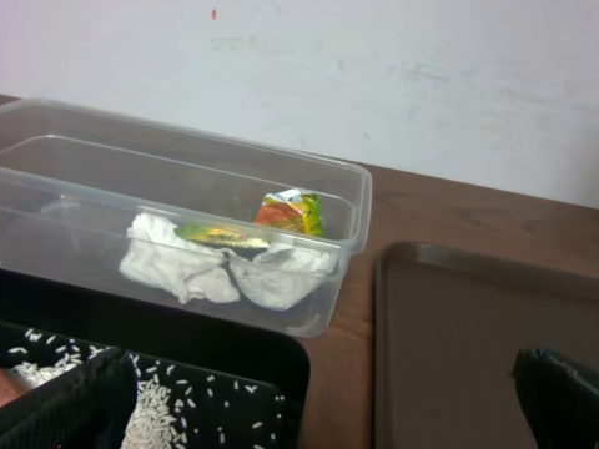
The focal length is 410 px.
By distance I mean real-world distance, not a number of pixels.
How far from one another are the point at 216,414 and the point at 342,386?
8.7cm

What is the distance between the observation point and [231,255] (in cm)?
27.9

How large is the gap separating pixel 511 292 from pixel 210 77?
47.3 centimetres

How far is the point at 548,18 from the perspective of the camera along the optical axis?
483mm

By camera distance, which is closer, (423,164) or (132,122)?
(132,122)

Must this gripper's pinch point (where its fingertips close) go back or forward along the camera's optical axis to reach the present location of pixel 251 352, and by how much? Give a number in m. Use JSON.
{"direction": "forward", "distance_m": 0.171}

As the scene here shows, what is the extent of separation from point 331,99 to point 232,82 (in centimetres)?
14.1

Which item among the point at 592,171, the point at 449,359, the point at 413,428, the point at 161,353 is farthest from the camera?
the point at 592,171

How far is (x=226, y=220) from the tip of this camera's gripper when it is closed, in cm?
18.2

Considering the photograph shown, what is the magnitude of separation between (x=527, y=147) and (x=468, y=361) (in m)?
0.393

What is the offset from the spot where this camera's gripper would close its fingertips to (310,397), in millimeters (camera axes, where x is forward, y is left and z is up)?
(175, -3, -82)

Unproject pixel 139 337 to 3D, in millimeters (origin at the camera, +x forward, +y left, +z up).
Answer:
(276, 107, -75)

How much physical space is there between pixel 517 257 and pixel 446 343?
0.192 metres

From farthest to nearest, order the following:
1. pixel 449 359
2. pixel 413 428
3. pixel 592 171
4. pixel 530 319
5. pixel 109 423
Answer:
pixel 592 171
pixel 530 319
pixel 449 359
pixel 413 428
pixel 109 423

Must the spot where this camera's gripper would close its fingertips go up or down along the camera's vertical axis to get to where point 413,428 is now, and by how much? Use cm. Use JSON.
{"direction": "down", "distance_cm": 9.9}

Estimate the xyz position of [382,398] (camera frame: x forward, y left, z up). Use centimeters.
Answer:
(27.1, -5.7, -11.8)

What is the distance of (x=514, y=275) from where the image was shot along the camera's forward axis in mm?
415

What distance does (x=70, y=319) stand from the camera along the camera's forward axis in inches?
10.98

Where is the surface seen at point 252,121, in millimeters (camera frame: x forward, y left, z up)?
(604, 68, 152)

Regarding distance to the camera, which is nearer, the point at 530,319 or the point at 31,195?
the point at 31,195

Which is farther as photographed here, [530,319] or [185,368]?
[530,319]

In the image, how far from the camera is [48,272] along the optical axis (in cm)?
32.8

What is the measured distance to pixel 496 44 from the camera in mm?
506

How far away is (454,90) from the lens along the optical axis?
542 mm

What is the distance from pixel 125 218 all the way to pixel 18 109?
0.588ft

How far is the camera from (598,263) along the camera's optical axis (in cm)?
46.5

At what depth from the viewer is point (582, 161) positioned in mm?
568
